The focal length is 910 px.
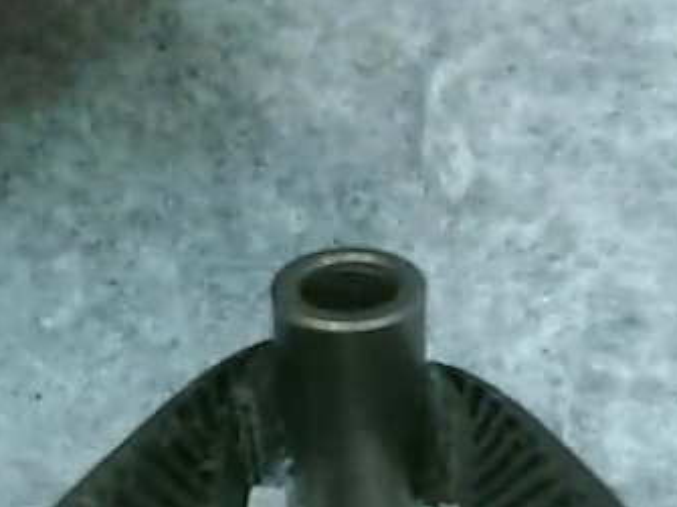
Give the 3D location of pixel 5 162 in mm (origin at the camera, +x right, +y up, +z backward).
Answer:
(-54, 15, -153)

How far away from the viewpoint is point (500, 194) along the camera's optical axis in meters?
0.140

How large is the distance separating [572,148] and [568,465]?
0.054 m

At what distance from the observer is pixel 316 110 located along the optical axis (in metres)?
0.142

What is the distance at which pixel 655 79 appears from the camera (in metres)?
0.133

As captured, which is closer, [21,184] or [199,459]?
[199,459]

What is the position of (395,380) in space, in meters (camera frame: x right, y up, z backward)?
(0.007, -0.015, -0.111)

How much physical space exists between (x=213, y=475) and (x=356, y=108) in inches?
2.49

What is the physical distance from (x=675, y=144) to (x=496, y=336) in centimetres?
4.1

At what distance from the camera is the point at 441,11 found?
13.6cm

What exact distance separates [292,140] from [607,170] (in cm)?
4.9

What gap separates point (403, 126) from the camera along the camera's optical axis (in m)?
0.140

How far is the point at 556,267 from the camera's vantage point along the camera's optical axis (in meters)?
0.140

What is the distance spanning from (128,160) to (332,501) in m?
0.065

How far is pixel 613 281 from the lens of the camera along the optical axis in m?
0.139

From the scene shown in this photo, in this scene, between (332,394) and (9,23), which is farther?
(9,23)

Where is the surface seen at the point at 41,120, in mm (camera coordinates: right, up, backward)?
(-48, 22, -151)

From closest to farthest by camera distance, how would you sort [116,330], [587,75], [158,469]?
[158,469], [587,75], [116,330]

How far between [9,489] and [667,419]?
11.0 cm

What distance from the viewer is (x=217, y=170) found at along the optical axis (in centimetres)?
14.7

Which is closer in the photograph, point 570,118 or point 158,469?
point 158,469

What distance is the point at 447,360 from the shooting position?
14.6 centimetres

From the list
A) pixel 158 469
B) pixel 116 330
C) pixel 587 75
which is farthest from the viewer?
pixel 116 330
